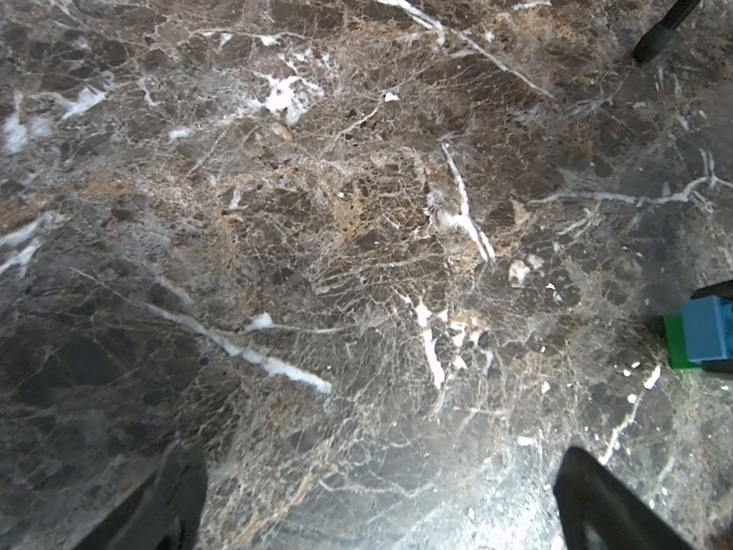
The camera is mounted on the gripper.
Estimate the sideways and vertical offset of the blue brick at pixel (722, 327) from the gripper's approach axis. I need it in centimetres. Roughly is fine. 18 to the right, then 4 down
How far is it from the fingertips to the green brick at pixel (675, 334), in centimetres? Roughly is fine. 23
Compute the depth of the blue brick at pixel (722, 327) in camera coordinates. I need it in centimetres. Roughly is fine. 21
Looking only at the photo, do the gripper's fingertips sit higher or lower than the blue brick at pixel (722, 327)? lower
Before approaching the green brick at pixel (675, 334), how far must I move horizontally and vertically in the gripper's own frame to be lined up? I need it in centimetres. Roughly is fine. 18 to the right, then 7 down
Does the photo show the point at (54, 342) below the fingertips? no
